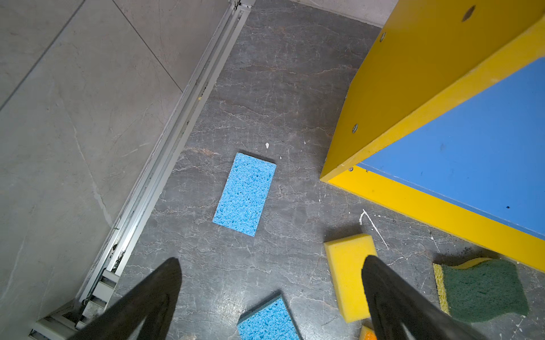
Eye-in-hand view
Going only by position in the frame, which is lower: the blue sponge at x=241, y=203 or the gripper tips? The gripper tips are lower in the frame.
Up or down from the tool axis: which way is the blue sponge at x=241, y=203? The gripper should go down.
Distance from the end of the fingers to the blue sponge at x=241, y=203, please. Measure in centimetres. About 23.7 cm from the blue sponge at x=241, y=203.
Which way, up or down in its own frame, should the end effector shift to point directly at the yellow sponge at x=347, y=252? You'd move down.
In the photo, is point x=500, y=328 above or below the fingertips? Point x=500, y=328 appears below the fingertips in the photo.
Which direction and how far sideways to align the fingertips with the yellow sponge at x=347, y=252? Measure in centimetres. Maybe 11.6 cm right.
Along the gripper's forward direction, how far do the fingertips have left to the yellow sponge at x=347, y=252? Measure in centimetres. Approximately 13.7 cm.
